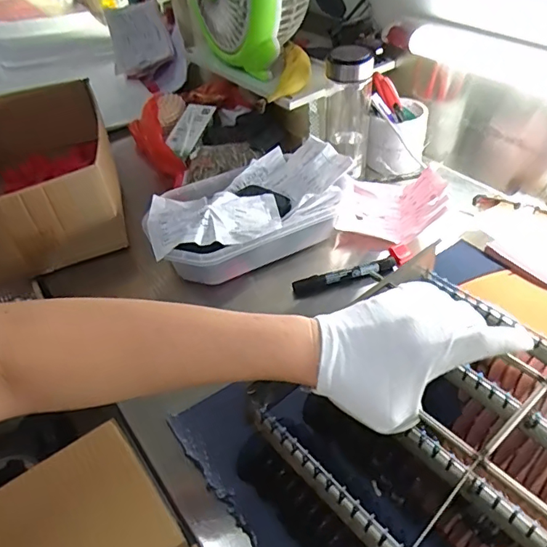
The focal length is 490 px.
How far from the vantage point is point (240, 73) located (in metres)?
0.745

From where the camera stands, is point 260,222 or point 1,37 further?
point 1,37

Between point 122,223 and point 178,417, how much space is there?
26.4cm

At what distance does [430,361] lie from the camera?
0.341 metres

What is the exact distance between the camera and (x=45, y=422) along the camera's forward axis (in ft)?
1.993

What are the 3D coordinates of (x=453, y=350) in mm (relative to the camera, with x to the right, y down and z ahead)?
(126, 54, 343)

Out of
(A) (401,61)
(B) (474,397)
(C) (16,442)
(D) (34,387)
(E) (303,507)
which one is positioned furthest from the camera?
(A) (401,61)

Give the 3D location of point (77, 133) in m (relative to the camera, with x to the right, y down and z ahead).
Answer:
(-0.309, -0.221, 0.774)

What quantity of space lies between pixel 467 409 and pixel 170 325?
0.843 ft

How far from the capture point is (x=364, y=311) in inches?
14.84

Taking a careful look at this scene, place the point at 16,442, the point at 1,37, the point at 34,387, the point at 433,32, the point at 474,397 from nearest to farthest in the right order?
the point at 34,387
the point at 474,397
the point at 16,442
the point at 433,32
the point at 1,37

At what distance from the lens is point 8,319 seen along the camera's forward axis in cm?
30.6

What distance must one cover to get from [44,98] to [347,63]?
43.1 cm

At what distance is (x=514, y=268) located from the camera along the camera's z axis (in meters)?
0.610

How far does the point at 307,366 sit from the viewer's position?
34.5cm

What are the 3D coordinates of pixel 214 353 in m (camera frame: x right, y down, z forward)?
(-0.040, 0.054, 0.334)

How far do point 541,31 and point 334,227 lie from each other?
1.097 feet

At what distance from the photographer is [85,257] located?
646 mm

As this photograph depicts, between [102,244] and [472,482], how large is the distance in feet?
1.626

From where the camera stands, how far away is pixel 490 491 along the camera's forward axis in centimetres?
34.2

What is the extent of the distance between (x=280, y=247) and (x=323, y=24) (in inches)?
16.83

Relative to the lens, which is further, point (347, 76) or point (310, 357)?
point (347, 76)

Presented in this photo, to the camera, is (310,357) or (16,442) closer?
(310,357)
